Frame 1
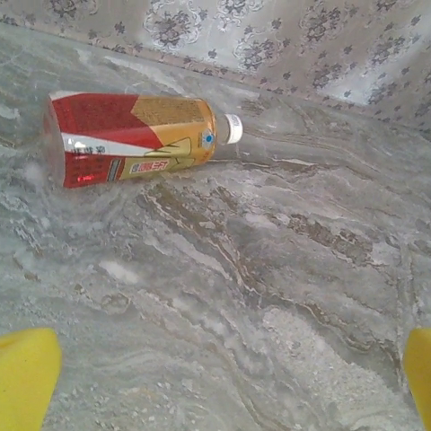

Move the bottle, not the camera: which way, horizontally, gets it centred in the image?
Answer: Right.
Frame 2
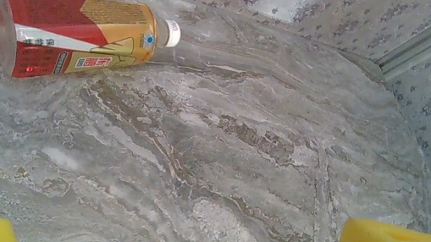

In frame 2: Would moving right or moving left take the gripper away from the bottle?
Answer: Right.
